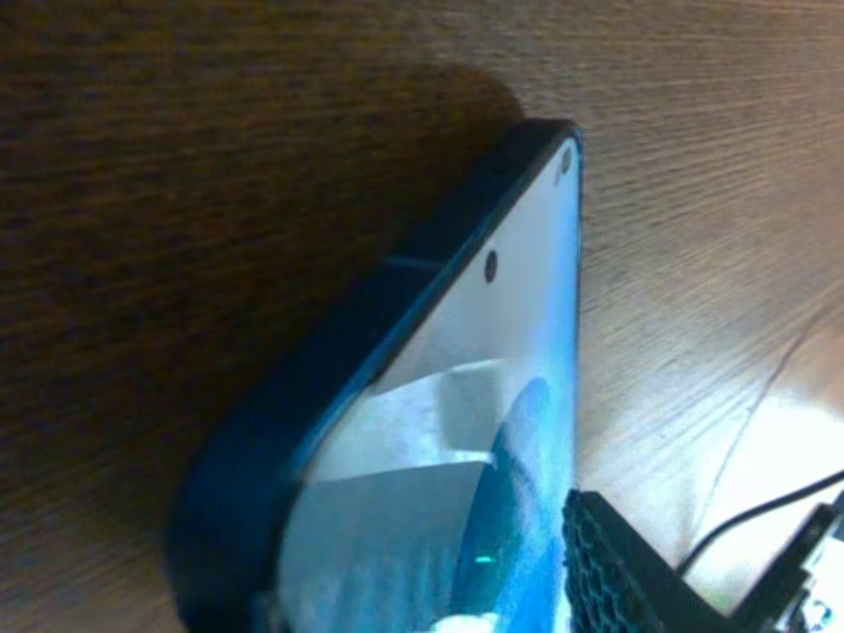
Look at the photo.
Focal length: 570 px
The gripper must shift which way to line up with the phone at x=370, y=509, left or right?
left
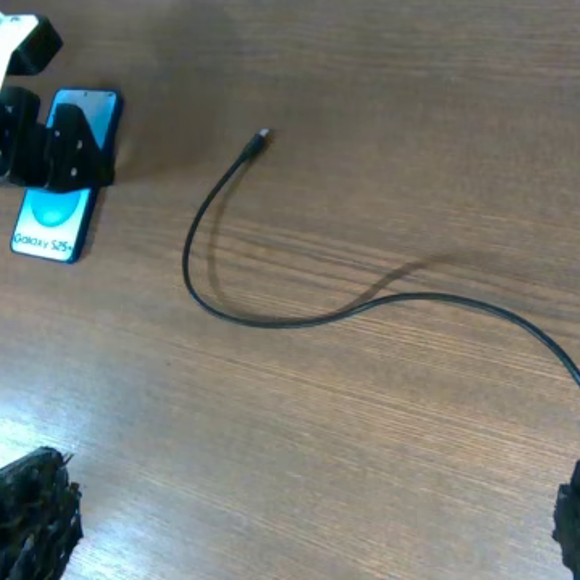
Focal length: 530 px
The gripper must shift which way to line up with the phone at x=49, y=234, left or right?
left
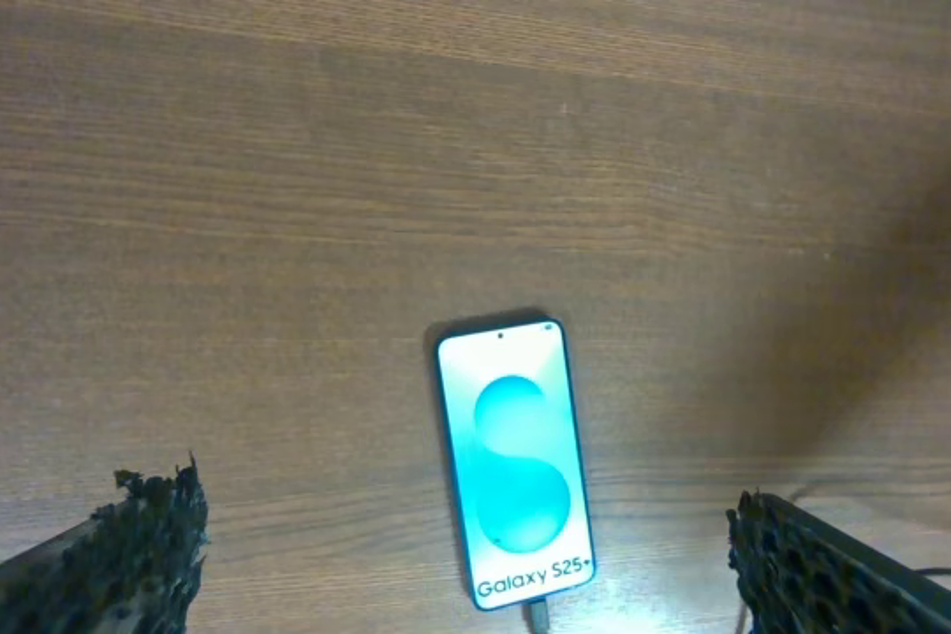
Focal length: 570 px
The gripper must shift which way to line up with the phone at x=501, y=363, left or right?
right
